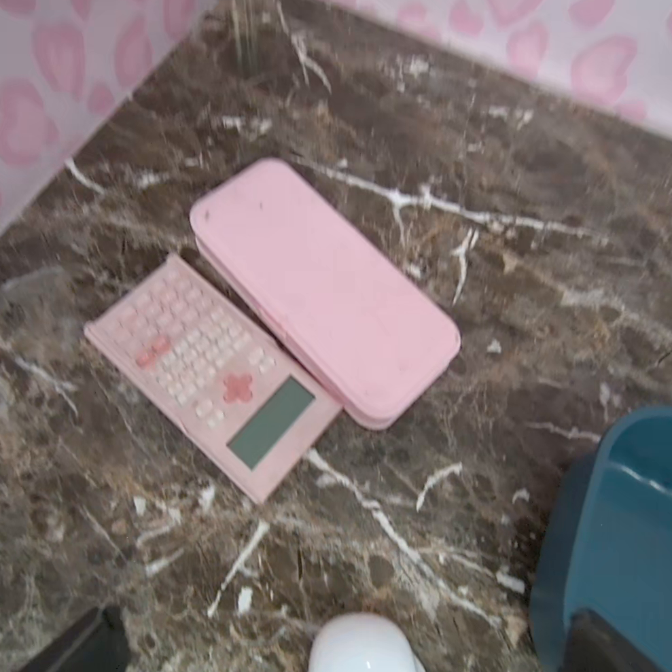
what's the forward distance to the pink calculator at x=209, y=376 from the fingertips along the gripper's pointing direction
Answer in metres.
Roughly 0.199 m
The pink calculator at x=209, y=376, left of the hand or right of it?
Left
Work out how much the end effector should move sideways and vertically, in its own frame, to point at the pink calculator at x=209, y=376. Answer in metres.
Left: 0.084 m and down: 0.047 m
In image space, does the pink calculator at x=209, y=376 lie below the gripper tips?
No
